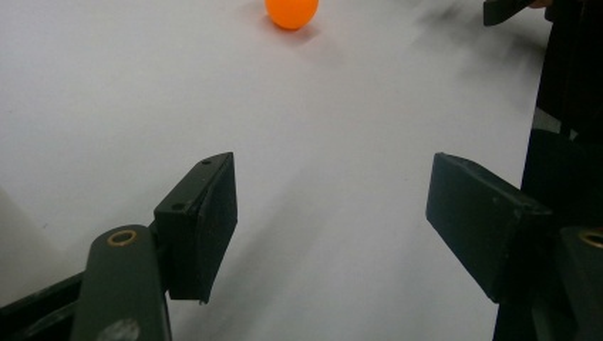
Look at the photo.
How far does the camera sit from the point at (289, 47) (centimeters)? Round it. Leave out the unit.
23
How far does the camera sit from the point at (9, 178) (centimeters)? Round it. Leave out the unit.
13
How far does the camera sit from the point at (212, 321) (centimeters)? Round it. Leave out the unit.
12
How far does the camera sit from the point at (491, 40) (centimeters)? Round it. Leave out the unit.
32
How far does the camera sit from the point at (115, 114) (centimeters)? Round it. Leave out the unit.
16
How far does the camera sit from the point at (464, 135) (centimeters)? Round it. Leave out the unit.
22
